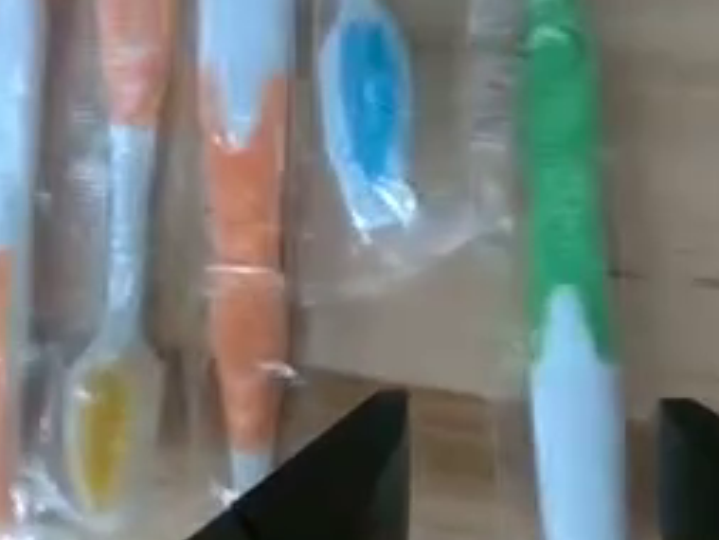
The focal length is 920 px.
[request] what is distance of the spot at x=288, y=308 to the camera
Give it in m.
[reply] That's 0.157 m.
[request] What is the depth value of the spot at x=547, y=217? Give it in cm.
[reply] 13.7 cm from the camera.
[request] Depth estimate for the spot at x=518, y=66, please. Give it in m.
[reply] Maybe 0.143 m.
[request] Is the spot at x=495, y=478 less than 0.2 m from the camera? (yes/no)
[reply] yes
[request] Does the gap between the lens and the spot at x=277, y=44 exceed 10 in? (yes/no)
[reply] no
